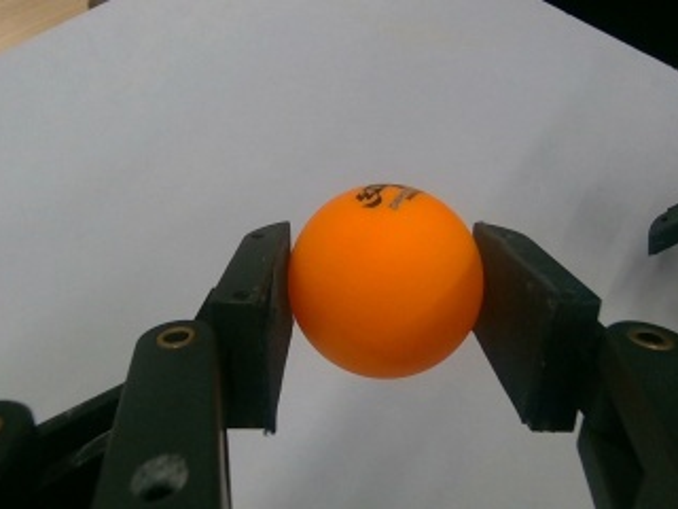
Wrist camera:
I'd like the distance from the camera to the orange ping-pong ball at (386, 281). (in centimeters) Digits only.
8.5
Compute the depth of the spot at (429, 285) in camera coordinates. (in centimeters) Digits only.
8.6
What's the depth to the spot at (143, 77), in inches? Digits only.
11.0
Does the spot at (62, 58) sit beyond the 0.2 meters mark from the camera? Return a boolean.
True
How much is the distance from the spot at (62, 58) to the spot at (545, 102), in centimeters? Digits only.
32.1
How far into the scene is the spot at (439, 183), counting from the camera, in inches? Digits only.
10.9
